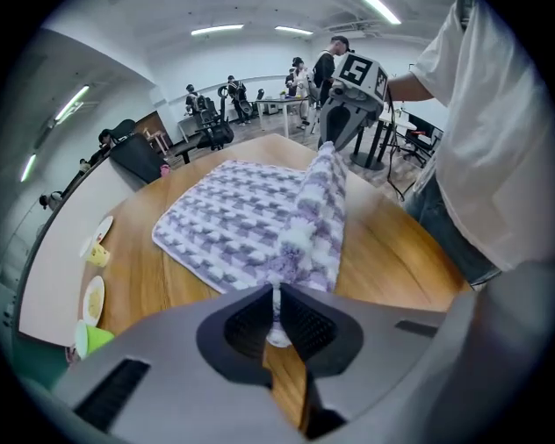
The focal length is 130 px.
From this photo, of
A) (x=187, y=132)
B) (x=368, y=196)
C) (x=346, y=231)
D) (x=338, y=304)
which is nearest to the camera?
(x=338, y=304)

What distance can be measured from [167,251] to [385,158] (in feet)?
8.991

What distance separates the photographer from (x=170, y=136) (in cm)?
281.7

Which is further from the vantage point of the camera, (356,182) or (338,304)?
(356,182)

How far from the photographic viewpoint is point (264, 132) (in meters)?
2.587

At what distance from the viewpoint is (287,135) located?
240.0 cm

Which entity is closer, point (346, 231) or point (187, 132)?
point (346, 231)

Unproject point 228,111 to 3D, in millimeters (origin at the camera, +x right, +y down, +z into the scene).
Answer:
(-1323, -3044, 2831)

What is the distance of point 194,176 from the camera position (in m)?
0.403

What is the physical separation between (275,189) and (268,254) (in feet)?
0.527

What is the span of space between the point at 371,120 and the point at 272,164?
0.282 meters

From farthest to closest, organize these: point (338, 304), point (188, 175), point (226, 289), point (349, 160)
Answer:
point (349, 160), point (188, 175), point (226, 289), point (338, 304)

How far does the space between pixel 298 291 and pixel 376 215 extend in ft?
0.848

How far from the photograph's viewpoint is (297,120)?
2.899 metres

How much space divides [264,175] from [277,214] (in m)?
0.151

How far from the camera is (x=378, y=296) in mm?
157

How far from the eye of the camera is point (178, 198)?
12.71 inches

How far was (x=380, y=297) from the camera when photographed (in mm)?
155

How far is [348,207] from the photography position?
0.261 metres

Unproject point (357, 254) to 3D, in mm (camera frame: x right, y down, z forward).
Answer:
(136, 55, 202)

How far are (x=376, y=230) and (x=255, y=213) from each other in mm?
243

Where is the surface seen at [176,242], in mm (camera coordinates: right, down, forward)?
(-209, 44, 233)
